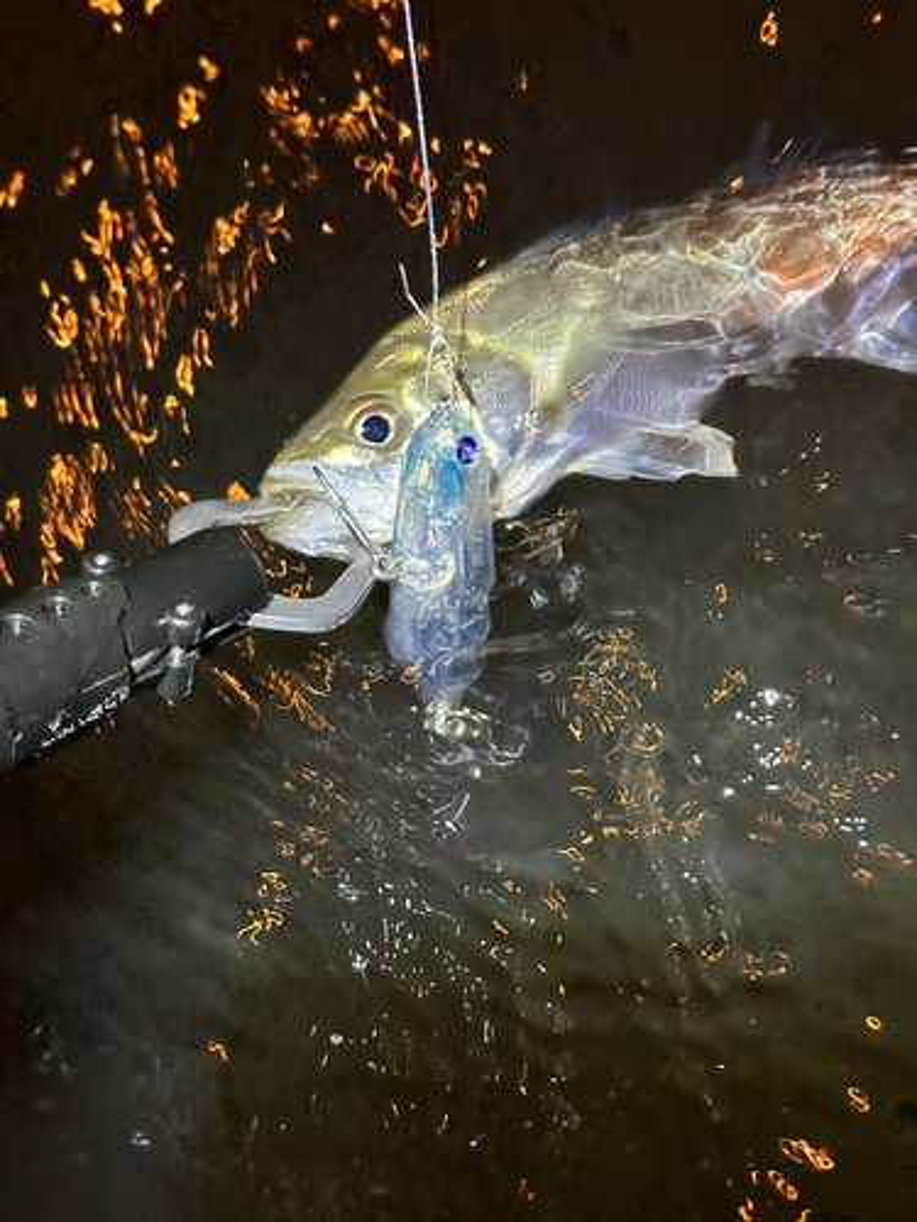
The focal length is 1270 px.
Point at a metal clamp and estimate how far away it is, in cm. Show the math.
Location: (282, 604)
Edge pixels: (184, 507), (353, 614)
Size in pixels = √((353 - 184)² + (614 - 507)²) = 200 px
True size ≈ 7.3 cm
Depth = focal length · true size / size in pixels = 1270 · 7.3 / 200 = 46.4 cm
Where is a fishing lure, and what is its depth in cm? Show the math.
Location: (441, 558)
Edge pixels: (436, 702), (448, 404)
Size in pixels = √((448 - 436)² + (702 - 404)²) = 298 px
True size ≈ 12.3 cm
Depth = focal length · true size / size in pixels = 1270 · 12.3 / 298 = 52.4 cm
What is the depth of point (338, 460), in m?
0.571
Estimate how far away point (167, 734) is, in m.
0.625
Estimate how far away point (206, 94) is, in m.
0.611
